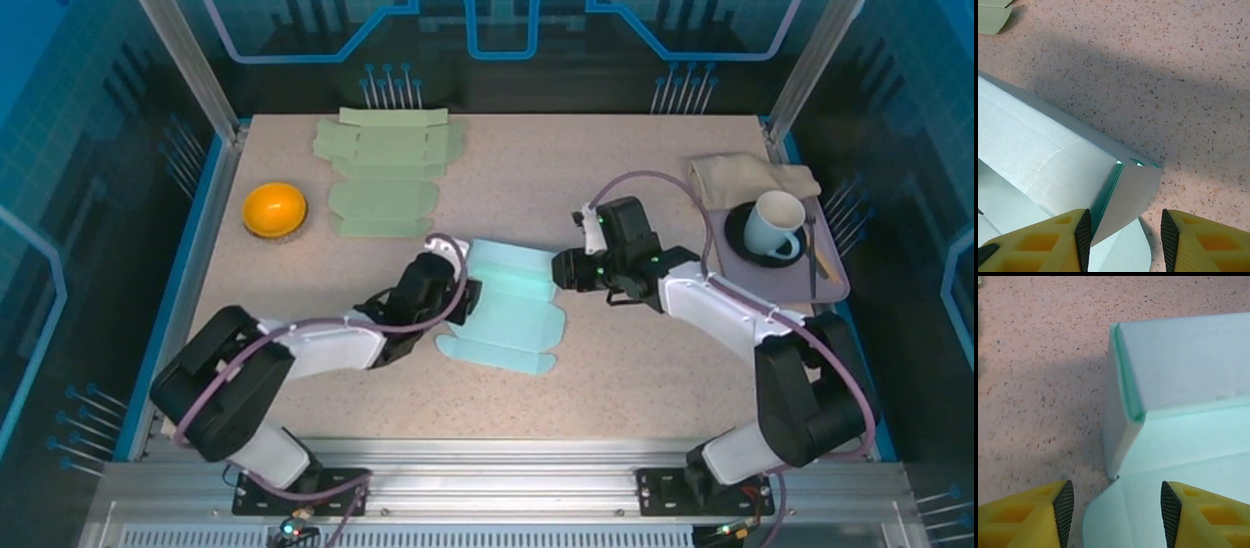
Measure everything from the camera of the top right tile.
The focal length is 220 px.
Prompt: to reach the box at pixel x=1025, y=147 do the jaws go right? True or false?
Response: false

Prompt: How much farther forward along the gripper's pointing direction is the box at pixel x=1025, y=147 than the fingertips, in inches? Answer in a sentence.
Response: The approach depth from the fingertips to the box at pixel x=1025, y=147 is about 1.1 inches.

